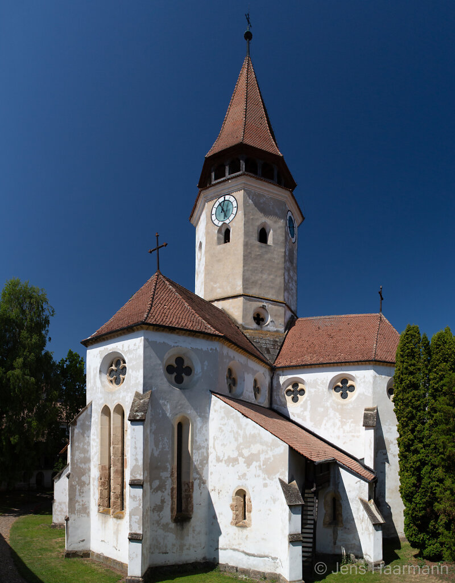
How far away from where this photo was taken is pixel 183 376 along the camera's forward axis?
17484mm

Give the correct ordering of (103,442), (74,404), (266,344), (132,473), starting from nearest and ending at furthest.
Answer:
(132,473) → (103,442) → (266,344) → (74,404)

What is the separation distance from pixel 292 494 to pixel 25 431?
19648mm

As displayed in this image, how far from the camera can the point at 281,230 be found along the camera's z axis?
2666cm

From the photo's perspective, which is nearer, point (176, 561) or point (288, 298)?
point (176, 561)

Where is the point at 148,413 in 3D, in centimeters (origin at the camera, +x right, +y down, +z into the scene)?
(-276, 428, 1602)

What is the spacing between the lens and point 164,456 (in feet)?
52.9

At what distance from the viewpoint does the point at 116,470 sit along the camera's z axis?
16.7 metres

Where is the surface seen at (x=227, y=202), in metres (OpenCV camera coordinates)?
(0.02, -5.12, 26.39)

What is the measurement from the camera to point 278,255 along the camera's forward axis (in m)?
26.3

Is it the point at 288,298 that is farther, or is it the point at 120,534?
the point at 288,298

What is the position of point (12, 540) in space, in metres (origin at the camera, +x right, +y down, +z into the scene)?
(-9.40, 10.89, 19.97)

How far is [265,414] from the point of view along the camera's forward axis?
20.1m

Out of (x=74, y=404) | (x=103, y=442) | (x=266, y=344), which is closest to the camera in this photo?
(x=103, y=442)

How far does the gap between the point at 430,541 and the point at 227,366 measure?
9.86m

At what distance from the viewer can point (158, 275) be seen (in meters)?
20.4

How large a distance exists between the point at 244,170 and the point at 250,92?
26.3ft

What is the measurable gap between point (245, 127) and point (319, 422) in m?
17.6

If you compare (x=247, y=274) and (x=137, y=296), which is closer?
(x=137, y=296)

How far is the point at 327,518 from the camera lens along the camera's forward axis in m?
18.4

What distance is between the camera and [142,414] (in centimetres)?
1526

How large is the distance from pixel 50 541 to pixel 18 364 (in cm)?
1181

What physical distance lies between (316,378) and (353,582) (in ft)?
30.4
